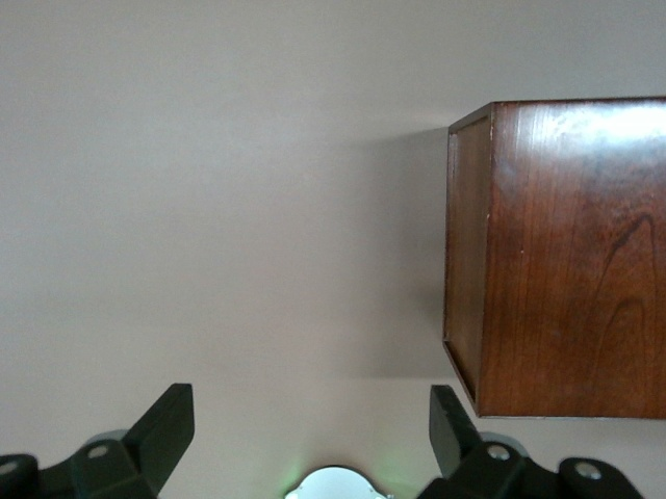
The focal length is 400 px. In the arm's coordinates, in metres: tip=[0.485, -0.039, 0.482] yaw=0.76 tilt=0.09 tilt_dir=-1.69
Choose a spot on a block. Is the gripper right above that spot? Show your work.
Block: pixel (556, 290)
Spot straight below the gripper: (352, 247)
Offset right in the picture ≈ 0.223 m
Offset up in the picture ≈ -0.020 m
Picture right, in the arm's axes = (cos(yaw), sin(yaw)) = (cos(0.76), sin(0.76)) = (0.725, 0.689)
Picture up, in the arm's axes = (-sin(yaw), cos(yaw)) = (-0.689, 0.725)
Move = offset right × picture right + offset up × picture up = 0.223 × (0.725, 0.689) + (-0.020) × (-0.689, 0.725) = (0.175, 0.139) m
New position = tip + move = (0.485, -0.039) + (0.175, 0.139) = (0.660, 0.100) m
Distance to move = √(0.175² + 0.139²) = 0.223 m
Lined up (within 0.02 m)? 0.223 ≥ 0.02, so no
